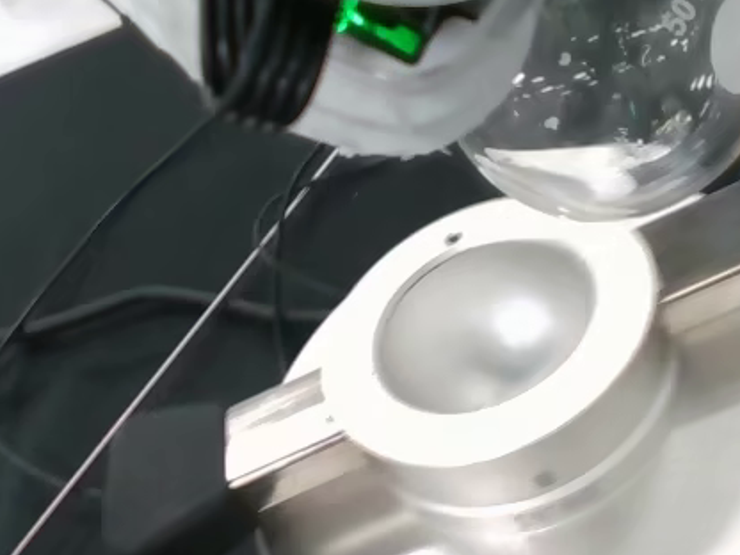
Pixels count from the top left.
**the depth at pixel column 703, row 506?**
21.0 centimetres.

**the depth at pixel column 650, row 370?**
21.5 centimetres.

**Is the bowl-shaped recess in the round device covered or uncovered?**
The recess is uncovered.

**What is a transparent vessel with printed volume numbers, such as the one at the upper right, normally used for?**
It is normally used for holding and measuring liquids.

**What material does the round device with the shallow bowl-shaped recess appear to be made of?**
Shiny metal

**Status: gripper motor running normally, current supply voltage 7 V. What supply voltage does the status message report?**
7 V

**Depth comparison between the spot located at column 166, row 493 and pixel column 257, row 132: which is farther?**
Pixel column 257, row 132.

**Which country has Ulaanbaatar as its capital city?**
Mongolia

